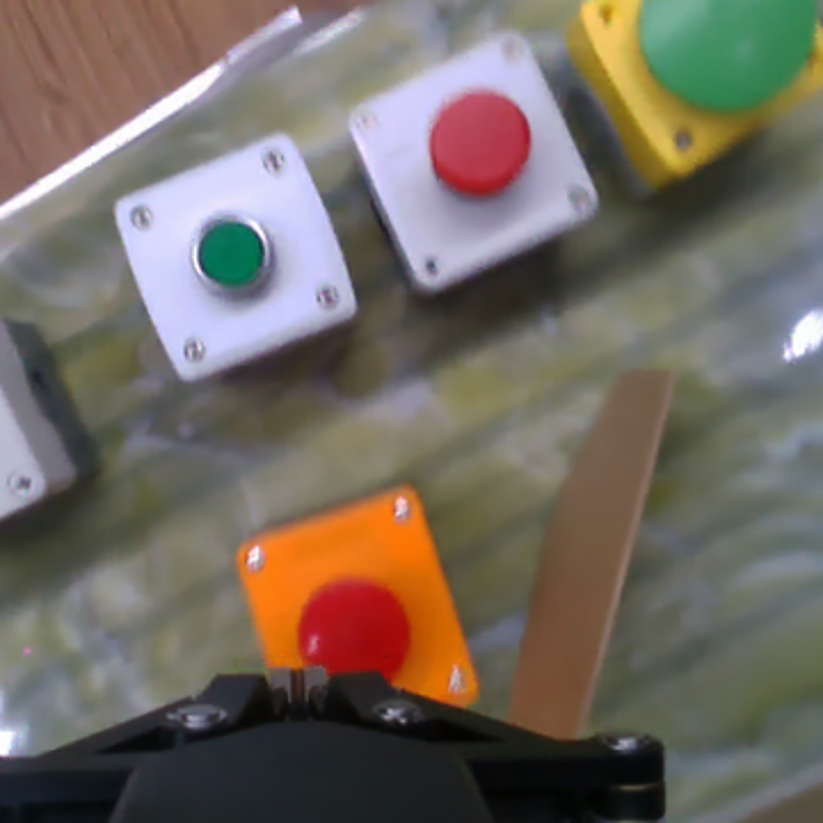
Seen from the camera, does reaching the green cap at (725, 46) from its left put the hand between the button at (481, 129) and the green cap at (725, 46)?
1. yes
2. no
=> 1
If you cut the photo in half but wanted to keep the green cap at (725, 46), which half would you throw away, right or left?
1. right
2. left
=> 2
